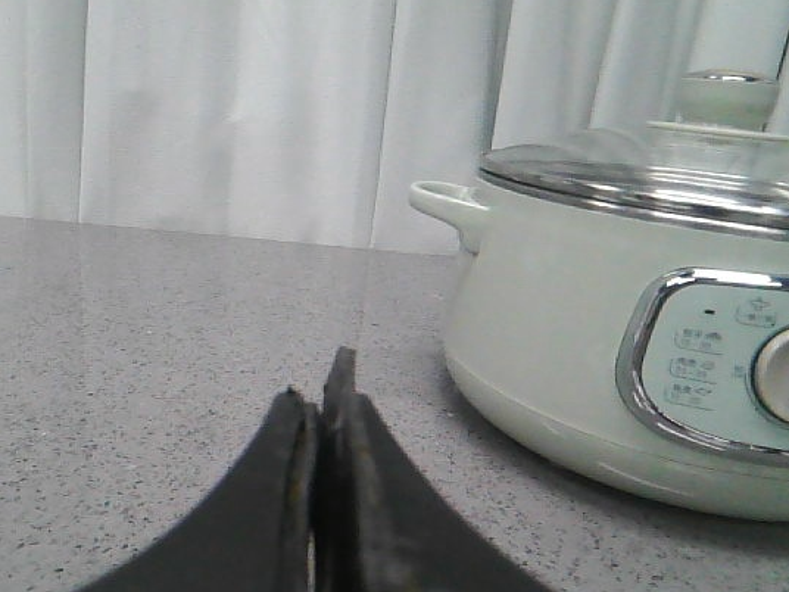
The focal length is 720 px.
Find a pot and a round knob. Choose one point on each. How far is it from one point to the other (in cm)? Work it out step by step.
Pot: pixel (620, 333), depth ≈ 30.0 cm
Round knob: pixel (777, 360), depth ≈ 27.3 cm
Gap in the image plane ≈ 4.8 cm
Depth gap = 30.0 - 27.3 = 2.7 cm
Total distance = √(gap in the image plane² + depth gap²) = √(4.8² + 2.7²) = 5.5 cm
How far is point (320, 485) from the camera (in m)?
0.112
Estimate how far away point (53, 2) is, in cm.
71.2
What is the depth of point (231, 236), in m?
0.796
